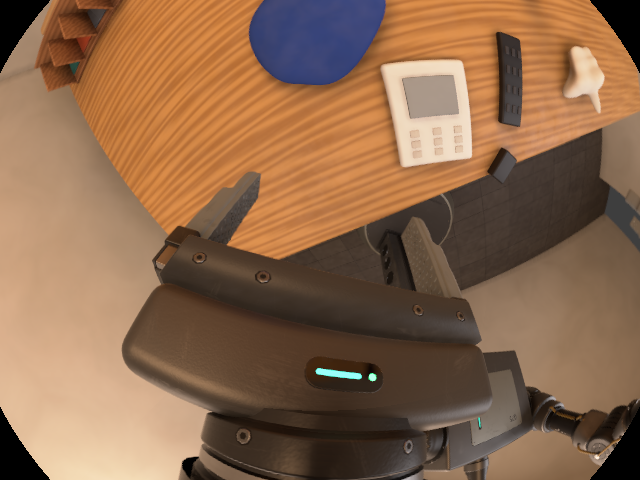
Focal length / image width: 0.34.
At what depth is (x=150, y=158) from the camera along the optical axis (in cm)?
41.6

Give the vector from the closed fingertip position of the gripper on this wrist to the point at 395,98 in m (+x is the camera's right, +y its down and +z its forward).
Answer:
(0.117, -0.216, 0.149)

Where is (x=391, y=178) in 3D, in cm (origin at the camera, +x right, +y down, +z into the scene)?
(14.5, -12.4, 41.2)

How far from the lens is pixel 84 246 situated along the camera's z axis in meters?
0.54

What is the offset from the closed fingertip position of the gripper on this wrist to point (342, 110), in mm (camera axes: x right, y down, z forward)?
(29, -207, 190)

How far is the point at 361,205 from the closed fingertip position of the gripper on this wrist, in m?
0.32

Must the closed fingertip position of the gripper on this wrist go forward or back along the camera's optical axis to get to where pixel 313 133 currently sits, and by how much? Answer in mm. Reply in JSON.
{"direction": "forward", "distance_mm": 223}

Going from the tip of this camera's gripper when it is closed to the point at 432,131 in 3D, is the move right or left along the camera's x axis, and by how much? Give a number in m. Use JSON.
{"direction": "right", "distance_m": 0.193}

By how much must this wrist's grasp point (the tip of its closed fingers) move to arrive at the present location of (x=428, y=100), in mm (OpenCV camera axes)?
(175, -216, 137)

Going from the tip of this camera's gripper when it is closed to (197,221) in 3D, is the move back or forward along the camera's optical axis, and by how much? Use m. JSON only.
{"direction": "back", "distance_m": 0.063}

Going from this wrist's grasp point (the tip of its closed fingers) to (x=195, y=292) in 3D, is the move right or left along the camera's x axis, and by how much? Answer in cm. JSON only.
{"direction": "left", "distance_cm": 4.6}

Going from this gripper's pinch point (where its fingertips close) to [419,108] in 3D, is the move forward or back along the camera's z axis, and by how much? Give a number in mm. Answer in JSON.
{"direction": "forward", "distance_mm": 150}

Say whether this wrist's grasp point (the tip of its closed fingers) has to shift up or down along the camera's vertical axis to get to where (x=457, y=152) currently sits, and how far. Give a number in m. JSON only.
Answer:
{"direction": "up", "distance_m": 0.144}

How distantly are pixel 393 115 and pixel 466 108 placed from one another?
5.77 inches

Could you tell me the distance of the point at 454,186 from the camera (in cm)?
40.1

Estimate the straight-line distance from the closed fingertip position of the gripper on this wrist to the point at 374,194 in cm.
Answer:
31.5

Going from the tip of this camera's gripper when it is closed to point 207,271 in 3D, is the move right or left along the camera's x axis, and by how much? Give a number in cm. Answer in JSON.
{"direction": "left", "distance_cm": 4.3}

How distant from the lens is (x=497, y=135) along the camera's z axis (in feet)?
1.02

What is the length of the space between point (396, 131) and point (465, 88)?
16.6 cm

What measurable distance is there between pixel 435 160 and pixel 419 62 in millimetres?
188
